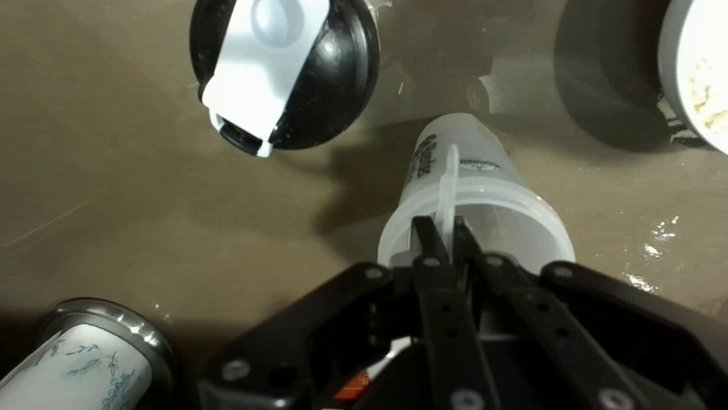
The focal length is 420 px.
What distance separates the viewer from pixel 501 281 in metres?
0.12

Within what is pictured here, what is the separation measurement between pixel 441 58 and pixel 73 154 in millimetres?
371

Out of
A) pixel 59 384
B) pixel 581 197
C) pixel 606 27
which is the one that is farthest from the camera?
pixel 59 384

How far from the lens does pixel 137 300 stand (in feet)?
1.66

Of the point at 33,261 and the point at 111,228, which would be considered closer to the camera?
the point at 111,228

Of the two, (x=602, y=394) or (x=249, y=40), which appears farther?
(x=249, y=40)

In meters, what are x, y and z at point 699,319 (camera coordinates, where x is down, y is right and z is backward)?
(0.027, 0.079, -0.099)

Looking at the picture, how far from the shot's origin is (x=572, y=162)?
34.7cm

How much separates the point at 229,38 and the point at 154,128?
0.846 feet

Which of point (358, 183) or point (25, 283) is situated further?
point (25, 283)

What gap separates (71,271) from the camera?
1.635ft

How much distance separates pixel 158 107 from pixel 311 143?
9.30 inches

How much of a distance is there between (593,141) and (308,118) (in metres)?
0.25

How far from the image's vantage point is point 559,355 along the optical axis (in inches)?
3.15

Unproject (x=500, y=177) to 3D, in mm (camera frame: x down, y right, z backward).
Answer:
(-13, 61, -190)

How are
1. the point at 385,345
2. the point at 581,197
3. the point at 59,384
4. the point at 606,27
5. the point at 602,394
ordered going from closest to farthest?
the point at 602,394 < the point at 385,345 < the point at 606,27 < the point at 581,197 < the point at 59,384

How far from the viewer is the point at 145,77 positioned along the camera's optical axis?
37.1cm

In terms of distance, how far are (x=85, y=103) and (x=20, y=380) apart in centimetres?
30.3

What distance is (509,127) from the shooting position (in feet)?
1.12

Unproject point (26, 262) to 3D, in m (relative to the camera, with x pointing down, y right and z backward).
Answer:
(0.068, -0.409, -0.503)

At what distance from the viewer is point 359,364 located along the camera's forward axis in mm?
117

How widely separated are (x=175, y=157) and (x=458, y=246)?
342 millimetres

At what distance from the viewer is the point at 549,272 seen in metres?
0.12
